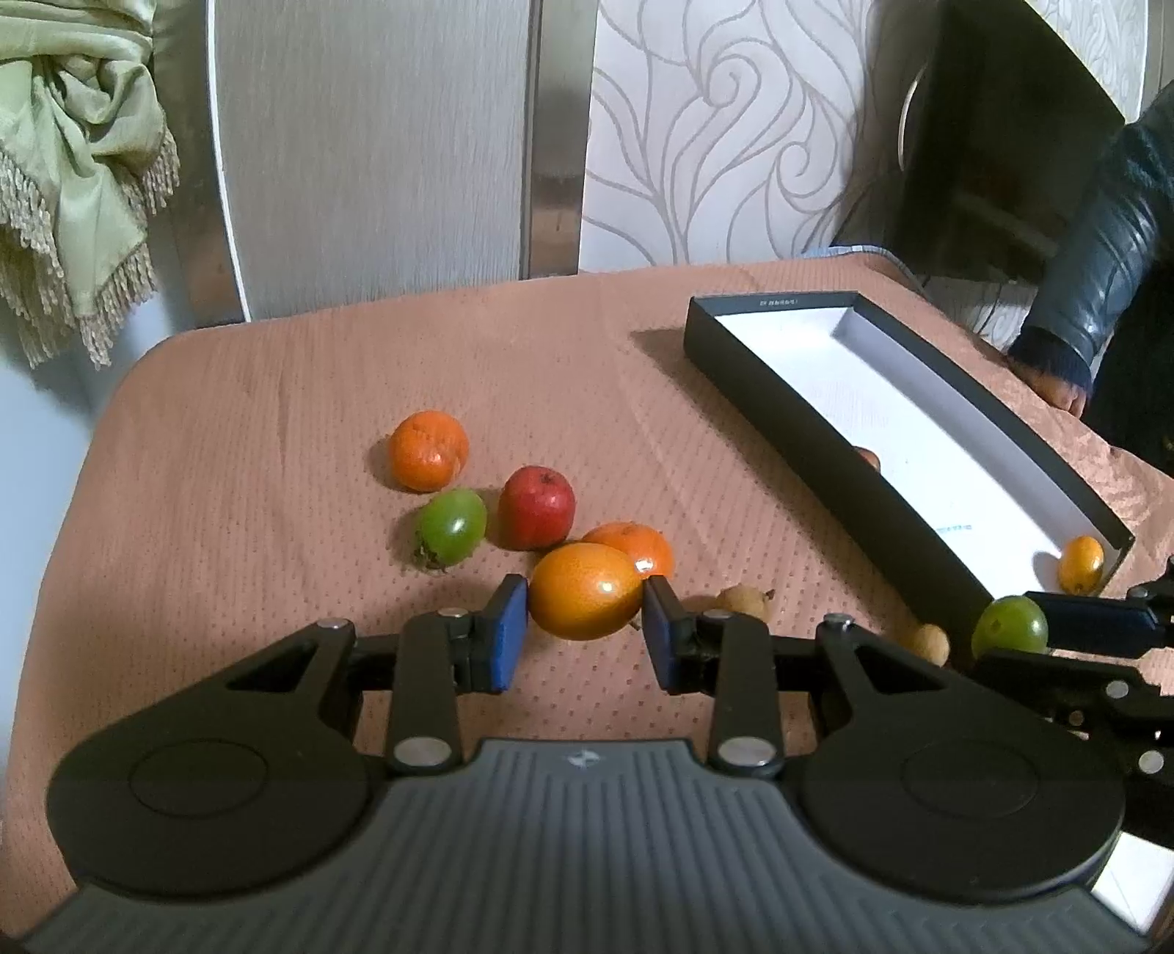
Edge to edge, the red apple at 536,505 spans 3.2cm.
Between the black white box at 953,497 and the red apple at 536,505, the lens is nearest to the red apple.
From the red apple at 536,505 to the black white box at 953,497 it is 25.3cm.
